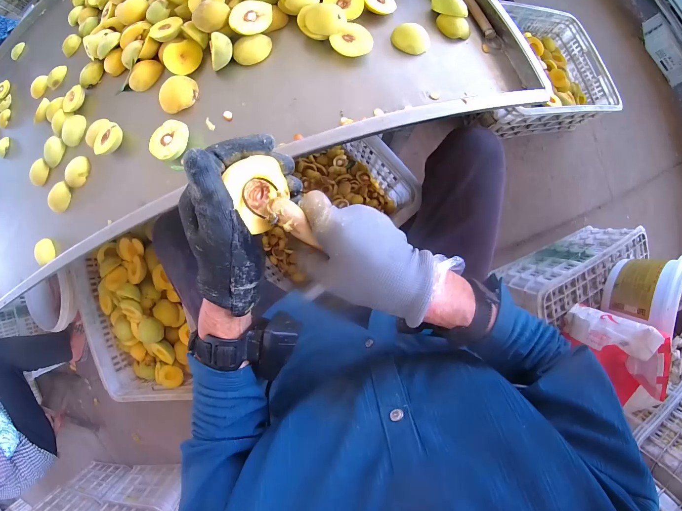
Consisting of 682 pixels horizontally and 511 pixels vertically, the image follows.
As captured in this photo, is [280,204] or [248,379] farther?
[248,379]

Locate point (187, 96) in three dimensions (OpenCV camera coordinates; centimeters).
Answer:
(-23.8, -25.9, 39.1)

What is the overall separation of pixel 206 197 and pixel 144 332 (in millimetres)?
575

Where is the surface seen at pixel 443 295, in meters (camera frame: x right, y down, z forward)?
(0.082, 0.032, 0.234)

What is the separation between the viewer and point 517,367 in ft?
0.820

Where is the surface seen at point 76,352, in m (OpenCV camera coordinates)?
(-0.947, 0.345, 0.744)

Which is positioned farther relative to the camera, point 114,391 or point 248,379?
point 114,391

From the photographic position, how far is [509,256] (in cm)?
87.0

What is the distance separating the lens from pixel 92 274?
0.617 metres

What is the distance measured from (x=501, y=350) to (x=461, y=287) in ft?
0.250

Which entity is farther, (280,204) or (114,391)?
(114,391)

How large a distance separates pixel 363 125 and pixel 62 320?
2.956 ft

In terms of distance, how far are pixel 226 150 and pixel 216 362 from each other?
181mm

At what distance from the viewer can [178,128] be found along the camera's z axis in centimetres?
38.0

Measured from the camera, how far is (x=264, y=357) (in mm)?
272

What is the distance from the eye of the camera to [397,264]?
22.6 cm

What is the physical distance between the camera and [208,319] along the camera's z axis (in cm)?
23.7

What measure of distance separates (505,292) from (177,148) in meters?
0.457

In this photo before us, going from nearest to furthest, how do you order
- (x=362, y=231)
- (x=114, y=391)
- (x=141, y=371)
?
(x=362, y=231) → (x=114, y=391) → (x=141, y=371)

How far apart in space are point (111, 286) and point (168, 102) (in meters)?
0.438

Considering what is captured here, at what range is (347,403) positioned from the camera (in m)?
0.260

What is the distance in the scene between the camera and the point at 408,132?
1.760 ft

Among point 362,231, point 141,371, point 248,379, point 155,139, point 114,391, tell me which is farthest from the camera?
point 141,371
